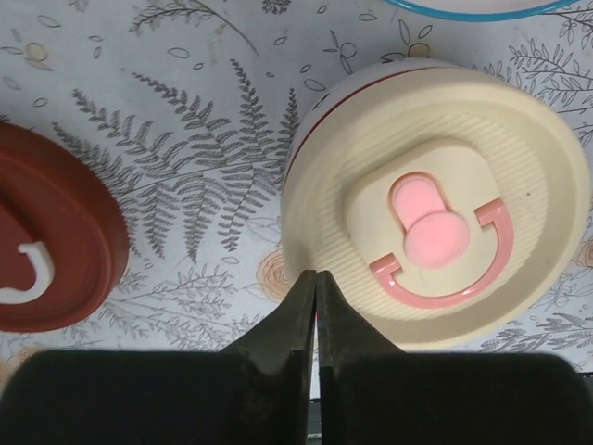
Operator: Guess how far the point at (1, 89) is from the lens. [centimetres] Number only.
Robot: 18.1
Operator: what depth is the point at (391, 106) at
[centimetres] Number only.
Robot: 12.1
Operator: Which of the point at (283, 29) or the point at (338, 356) is the shorter distance from the camera?
Robot: point at (338, 356)
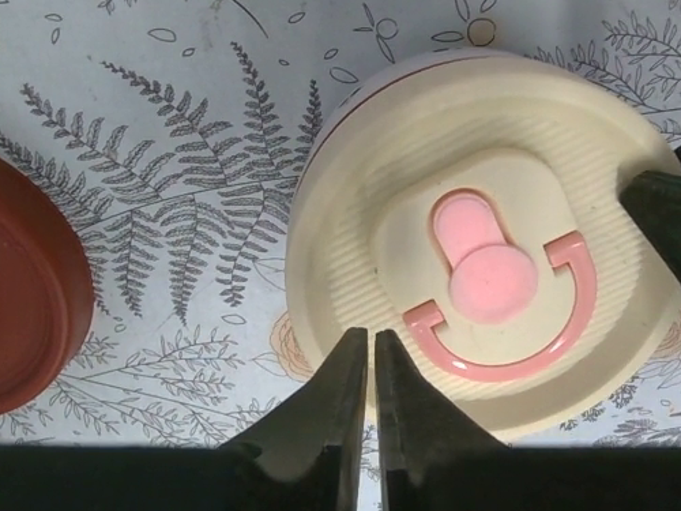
Operator: Guess how far the point at (413, 98) is from the lens. [centimetres] Number only.
Robot: 14.1
Operator: what depth is the point at (455, 213) at
[centimetres] Number only.
Robot: 14.8
Operator: Which of the point at (191, 282) or the point at (435, 123) is the shorter distance from the camera?
Robot: point at (435, 123)
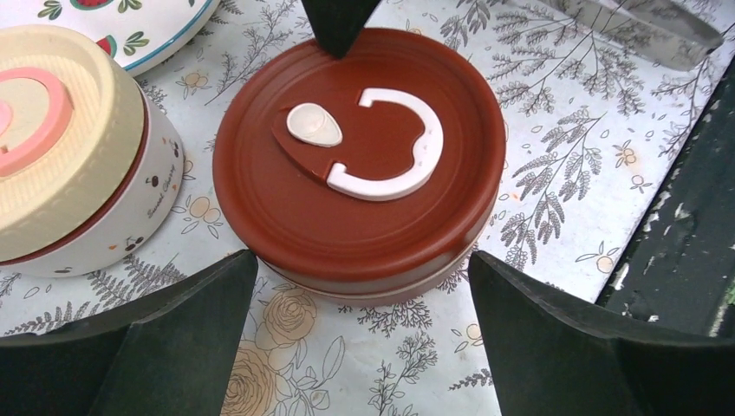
Operator: Guess how far the point at (247, 341) is from the lens. [centimetres] Number only.
Robot: 18.2
Operator: what depth is the point at (400, 124) at
[centimetres] Number only.
Robot: 14.2
Operator: Which of the point at (45, 47) or the point at (561, 42) is the shorter distance from the camera?
Robot: point at (45, 47)
